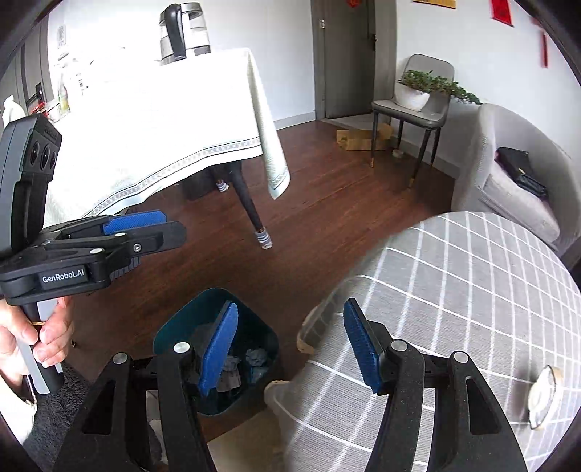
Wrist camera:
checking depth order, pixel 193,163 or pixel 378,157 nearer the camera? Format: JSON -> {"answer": "pixel 193,163"}
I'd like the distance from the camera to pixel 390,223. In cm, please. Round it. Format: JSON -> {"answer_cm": 97}
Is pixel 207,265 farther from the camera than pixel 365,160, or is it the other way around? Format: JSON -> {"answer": "pixel 365,160"}
